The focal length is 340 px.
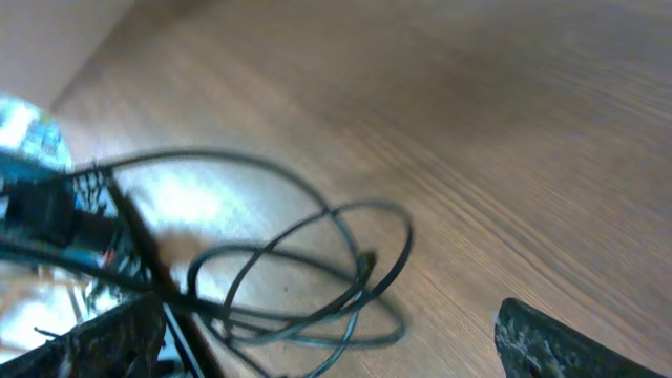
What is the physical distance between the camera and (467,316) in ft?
1.027

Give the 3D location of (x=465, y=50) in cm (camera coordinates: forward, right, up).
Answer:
(40.8, 16.0, 16.5)

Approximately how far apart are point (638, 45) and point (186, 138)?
1.977ft

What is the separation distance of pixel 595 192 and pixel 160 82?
2.358 feet

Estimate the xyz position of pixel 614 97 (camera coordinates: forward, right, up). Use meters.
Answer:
(0.323, 0.270, 0.087)

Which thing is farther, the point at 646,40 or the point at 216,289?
the point at 216,289

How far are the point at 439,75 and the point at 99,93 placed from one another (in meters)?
0.751

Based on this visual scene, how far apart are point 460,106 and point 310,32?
11.03 inches

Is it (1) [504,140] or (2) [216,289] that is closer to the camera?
(1) [504,140]

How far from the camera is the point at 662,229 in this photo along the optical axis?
275 mm

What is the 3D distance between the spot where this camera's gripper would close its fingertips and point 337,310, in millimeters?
289

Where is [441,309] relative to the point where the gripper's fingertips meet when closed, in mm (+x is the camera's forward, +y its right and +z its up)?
(230, 104, -81)

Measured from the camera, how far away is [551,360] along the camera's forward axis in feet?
0.239

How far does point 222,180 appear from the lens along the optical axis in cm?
50.6

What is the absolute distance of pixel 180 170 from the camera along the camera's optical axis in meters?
0.555

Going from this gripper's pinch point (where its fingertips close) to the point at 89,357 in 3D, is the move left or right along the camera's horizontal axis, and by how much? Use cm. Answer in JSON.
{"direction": "left", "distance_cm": 4.7}

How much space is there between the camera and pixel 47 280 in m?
0.606

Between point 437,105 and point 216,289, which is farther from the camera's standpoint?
point 216,289

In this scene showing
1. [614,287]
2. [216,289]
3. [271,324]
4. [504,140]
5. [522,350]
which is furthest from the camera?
[216,289]

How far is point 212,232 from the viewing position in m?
0.480

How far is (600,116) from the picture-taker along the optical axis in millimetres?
323

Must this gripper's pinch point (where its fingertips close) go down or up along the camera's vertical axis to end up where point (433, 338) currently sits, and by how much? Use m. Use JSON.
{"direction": "down", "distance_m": 0.107}

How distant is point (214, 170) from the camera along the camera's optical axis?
52.1 cm

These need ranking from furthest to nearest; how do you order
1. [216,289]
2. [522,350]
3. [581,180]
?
[216,289], [581,180], [522,350]

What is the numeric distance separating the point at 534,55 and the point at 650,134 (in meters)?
0.135

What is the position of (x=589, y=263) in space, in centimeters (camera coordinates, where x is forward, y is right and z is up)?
(28.8, 21.9, -6.4)

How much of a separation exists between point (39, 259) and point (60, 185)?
0.101m
